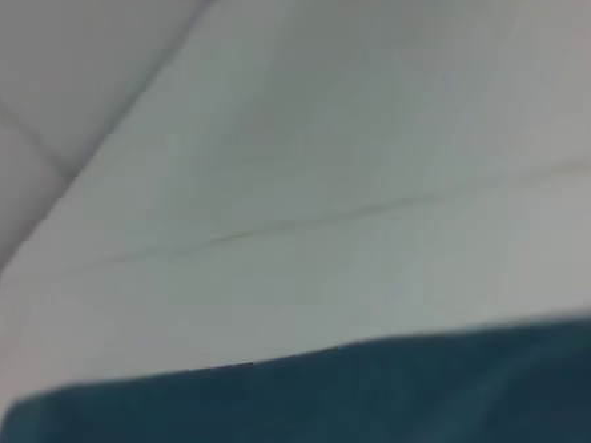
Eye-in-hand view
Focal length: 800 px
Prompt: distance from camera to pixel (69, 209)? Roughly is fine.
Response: The depth is 956 mm.

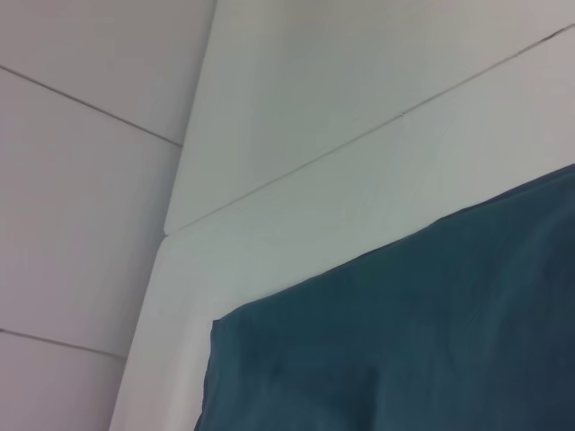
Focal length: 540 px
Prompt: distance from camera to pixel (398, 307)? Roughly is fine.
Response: The depth is 408 mm.

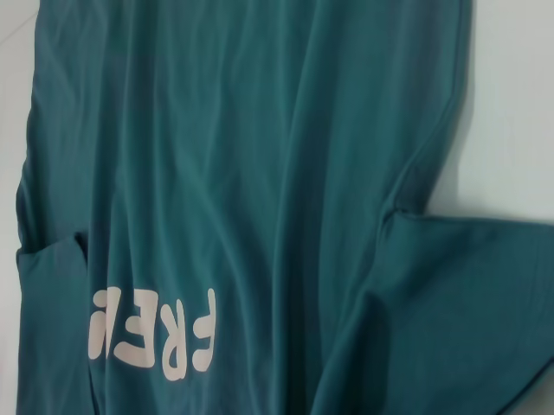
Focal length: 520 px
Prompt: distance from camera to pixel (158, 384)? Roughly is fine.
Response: The depth is 347 mm.

